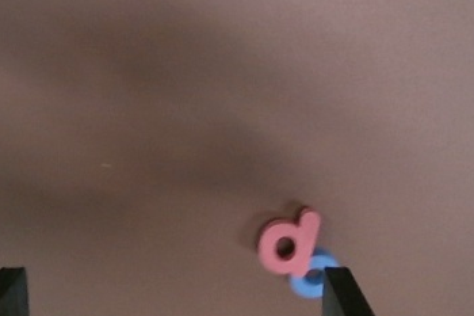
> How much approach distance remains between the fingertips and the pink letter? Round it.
0.09 meters
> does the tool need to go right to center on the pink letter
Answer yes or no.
yes
